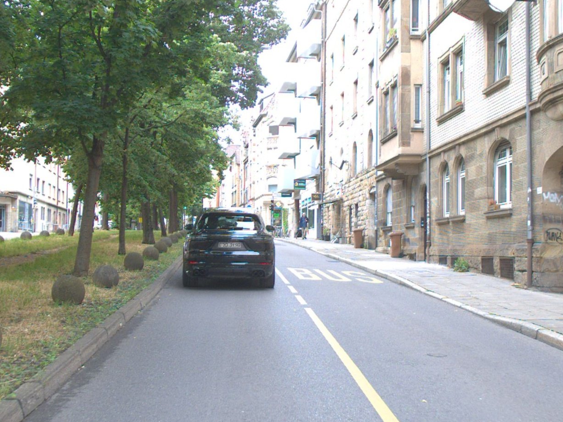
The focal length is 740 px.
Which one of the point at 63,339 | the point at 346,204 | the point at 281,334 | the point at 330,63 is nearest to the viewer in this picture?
the point at 63,339

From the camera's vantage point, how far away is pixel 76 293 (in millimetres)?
10817

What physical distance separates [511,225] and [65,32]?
1155 centimetres

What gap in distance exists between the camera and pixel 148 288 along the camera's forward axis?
45.7 feet

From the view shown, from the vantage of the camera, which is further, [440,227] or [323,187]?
[323,187]

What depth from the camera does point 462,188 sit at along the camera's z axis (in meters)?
22.6

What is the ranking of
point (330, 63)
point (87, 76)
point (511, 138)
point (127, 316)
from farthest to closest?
1. point (330, 63)
2. point (511, 138)
3. point (87, 76)
4. point (127, 316)

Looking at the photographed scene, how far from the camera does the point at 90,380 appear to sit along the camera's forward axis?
22.6 feet

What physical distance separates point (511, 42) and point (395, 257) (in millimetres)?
11080

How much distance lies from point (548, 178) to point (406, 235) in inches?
484

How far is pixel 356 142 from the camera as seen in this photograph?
40.5 meters

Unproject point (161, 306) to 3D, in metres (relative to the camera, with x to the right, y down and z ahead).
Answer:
(-2.02, 1.54, 12.46)

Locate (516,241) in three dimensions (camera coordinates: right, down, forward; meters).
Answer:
(5.67, 0.71, 17.87)

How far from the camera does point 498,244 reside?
18.9 m

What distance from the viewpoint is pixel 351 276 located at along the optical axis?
20443mm

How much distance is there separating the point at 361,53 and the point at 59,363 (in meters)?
34.2

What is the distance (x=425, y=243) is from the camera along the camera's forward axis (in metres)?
26.4

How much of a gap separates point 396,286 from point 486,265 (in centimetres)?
348

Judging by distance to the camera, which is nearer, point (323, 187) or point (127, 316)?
point (127, 316)

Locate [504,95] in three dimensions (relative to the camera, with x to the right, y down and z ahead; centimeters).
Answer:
(561, -275, 1864)

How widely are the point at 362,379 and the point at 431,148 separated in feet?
61.8

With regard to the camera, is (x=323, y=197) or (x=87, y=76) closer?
(x=87, y=76)

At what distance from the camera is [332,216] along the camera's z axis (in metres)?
47.4
